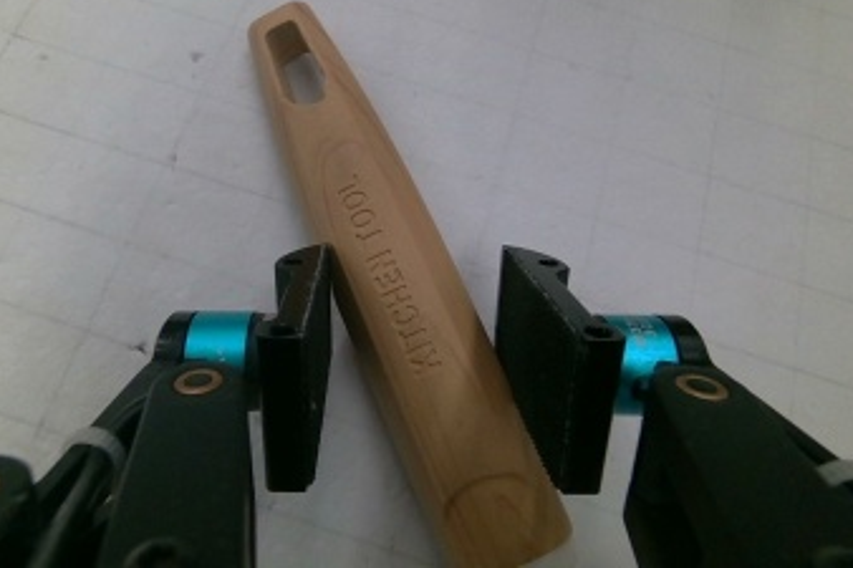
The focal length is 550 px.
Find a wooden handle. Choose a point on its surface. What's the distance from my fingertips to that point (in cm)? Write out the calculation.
Where the fingertips would meet: at (413, 296), depth ≈ 11.2 cm
Wooden handle: at (475, 473), depth ≈ 7.8 cm
Ahead = object depth - fingertip depth = 7.8 - 11.2 = -3.4 cm
Right of the fingertips ≈ 0.6 cm
Down from the fingertips ≈ 2.4 cm
Straight-line distance = sqrt(ahead^2 + right^2 + down^2) = sqrt((-3.4)^2 + 0.6^2 + 2.4^2) = 4.2 cm
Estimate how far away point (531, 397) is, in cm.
8.0
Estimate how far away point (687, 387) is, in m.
0.07
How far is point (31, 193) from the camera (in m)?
0.12
